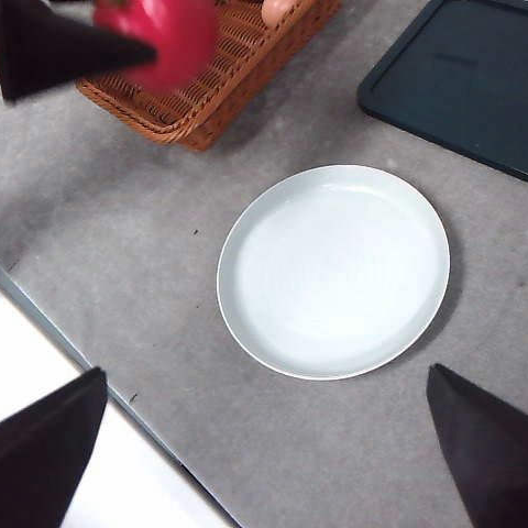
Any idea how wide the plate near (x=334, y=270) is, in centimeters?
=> About 18.5 cm, judging by the image.
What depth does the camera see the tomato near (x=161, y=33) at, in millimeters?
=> The camera is 291 mm from the tomato near (x=161, y=33).
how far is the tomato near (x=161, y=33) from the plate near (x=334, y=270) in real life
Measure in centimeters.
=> I get 21.4 cm.
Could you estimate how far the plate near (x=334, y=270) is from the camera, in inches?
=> The camera is 15.8 in from the plate near (x=334, y=270).
